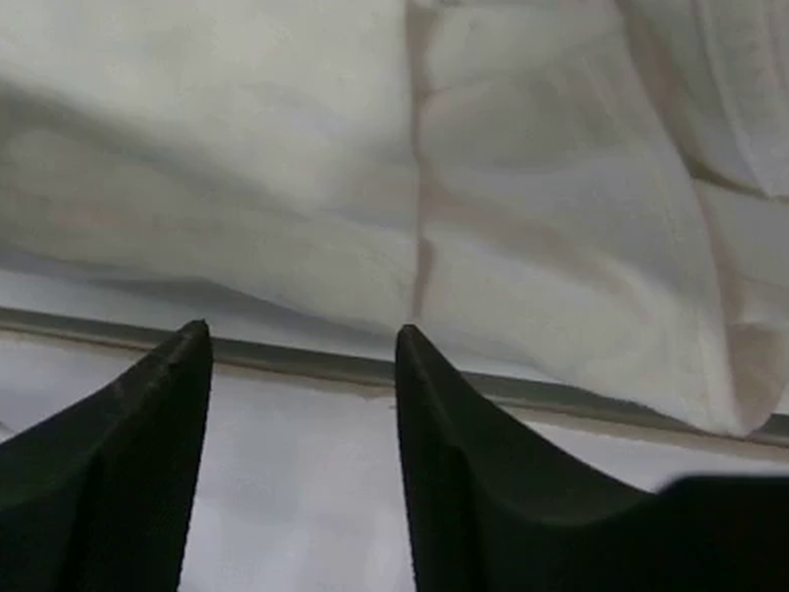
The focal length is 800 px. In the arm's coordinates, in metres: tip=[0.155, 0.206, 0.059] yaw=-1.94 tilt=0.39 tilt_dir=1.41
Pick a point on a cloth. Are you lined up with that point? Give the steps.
Cloth: at (343, 39)
Spot straight below the gripper: (394, 147)
Offset right in the image ≈ -0.013 m
Offset up in the image ≈ 0.026 m
Image right, in the arm's axes = (cos(yaw), sin(yaw)) = (cos(-1.94), sin(-1.94)) = (-0.361, -0.933)
Image up, in the arm's axes = (-sin(yaw), cos(yaw)) = (0.933, -0.361)
Move = offset right · image right + offset up · image up = -0.013 · (-0.361, -0.933) + 0.026 · (0.933, -0.361) = (0.029, 0.003) m
New position = tip + move = (0.155, 0.206) + (0.029, 0.003) = (0.184, 0.209) m
Distance to move = √(0.029² + 0.003²) = 0.029 m
Lined up (within 0.02 m)? 0.029 ≥ 0.02, so no
